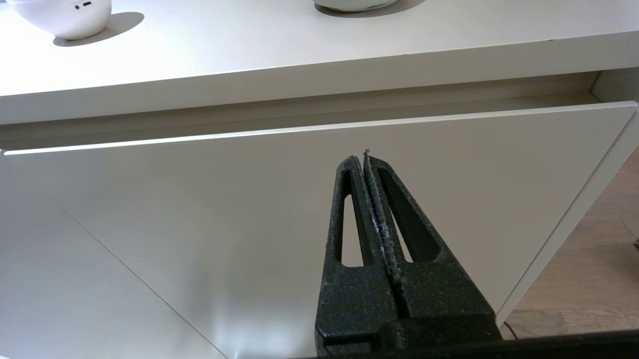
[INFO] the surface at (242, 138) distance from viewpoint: 24.4 centimeters.
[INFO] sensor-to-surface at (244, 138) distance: 24.4 centimeters.
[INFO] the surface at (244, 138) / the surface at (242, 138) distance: 0.2 centimeters.
